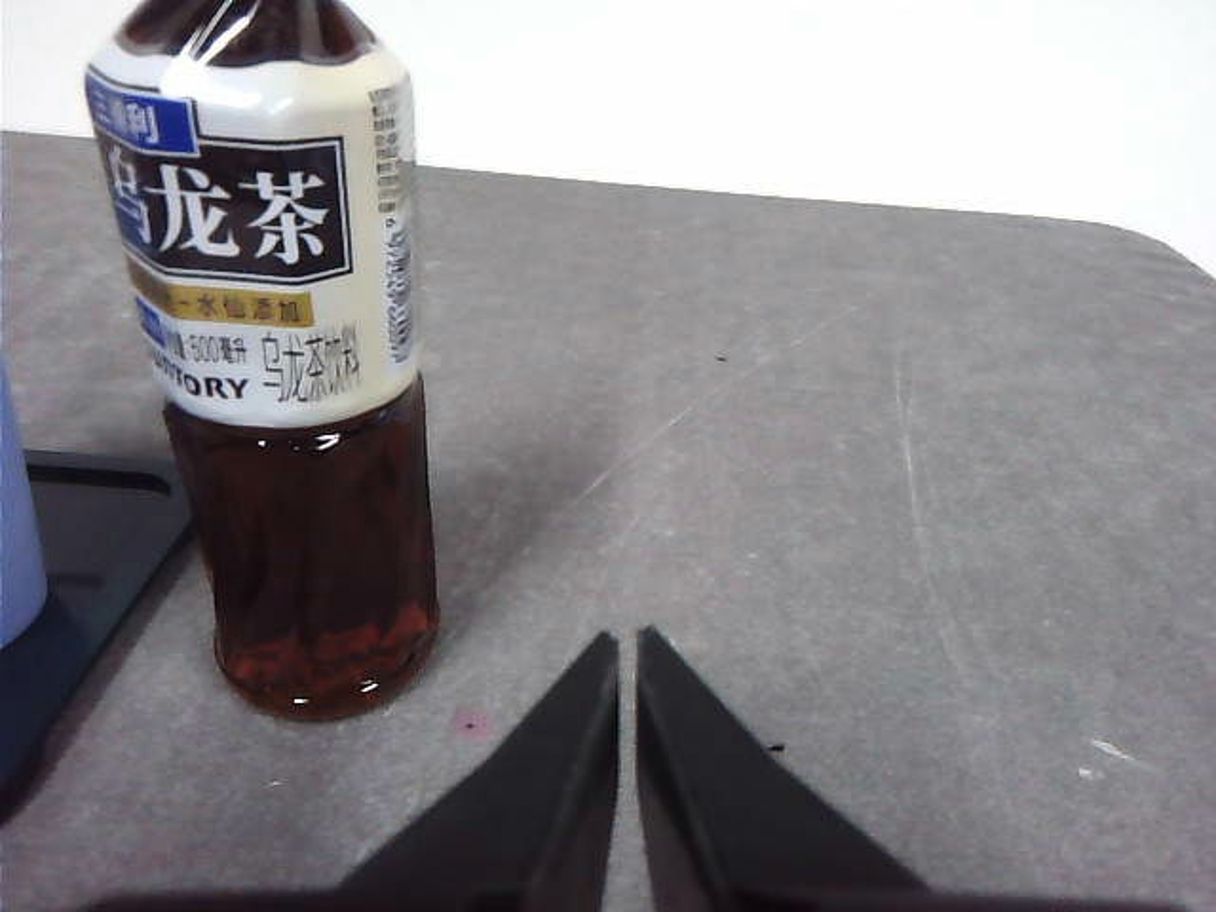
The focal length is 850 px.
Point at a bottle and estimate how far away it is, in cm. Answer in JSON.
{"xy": [255, 118], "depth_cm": 15.5}
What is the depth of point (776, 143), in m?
0.660
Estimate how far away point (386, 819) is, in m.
0.220
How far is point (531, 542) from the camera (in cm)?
31.5
